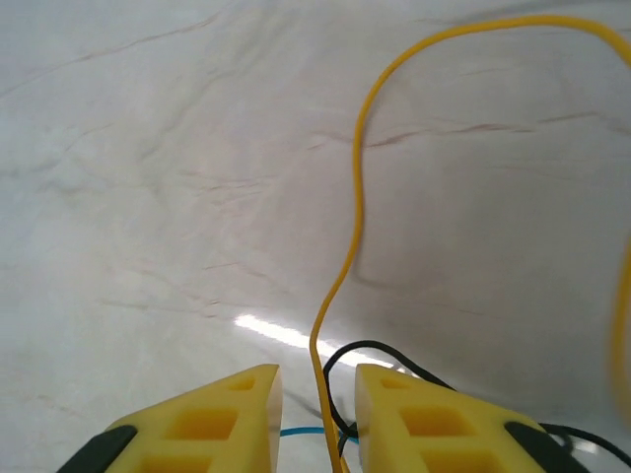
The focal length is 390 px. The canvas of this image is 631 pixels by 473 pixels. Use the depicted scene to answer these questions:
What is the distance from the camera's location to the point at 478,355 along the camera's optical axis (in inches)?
4.06

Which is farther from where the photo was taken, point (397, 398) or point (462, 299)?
point (462, 299)

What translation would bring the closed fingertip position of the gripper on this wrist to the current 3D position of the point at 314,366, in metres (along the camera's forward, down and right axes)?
(0.032, 0.006, 0.000)

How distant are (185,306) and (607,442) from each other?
5.17 inches

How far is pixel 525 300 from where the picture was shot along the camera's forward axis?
97mm

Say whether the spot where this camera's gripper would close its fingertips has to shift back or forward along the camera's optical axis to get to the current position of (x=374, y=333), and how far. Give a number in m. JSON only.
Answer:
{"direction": "forward", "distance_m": 0.022}

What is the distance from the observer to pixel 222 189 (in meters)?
0.131

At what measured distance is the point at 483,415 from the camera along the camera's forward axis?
65 millimetres

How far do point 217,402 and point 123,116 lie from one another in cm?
11.9

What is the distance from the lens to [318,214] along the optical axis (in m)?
0.118

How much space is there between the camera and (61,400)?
0.185 meters

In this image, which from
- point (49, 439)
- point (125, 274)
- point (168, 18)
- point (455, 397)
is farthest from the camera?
point (49, 439)

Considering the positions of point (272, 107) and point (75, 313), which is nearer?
point (272, 107)

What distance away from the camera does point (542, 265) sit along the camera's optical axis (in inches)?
3.72

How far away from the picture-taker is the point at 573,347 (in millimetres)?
94

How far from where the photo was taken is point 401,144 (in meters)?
0.105

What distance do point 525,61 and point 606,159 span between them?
1.15 inches

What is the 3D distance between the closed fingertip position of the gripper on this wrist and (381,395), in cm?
2.4

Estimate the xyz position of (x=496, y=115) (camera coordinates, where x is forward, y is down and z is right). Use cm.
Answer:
(9.5, -3.0, 4.6)

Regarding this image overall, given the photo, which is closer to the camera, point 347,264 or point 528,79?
point 528,79

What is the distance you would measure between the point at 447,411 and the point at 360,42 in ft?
0.306

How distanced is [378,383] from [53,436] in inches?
7.66

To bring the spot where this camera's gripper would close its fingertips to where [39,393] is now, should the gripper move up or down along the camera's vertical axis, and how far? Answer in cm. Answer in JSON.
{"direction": "down", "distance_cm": 4.3}

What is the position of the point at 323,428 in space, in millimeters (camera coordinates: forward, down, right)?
(125, 61, 4)

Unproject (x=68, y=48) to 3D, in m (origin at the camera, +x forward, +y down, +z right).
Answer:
(0.154, -0.076, -0.097)

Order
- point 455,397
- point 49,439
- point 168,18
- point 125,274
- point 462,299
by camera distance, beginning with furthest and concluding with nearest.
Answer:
point 49,439, point 125,274, point 168,18, point 462,299, point 455,397
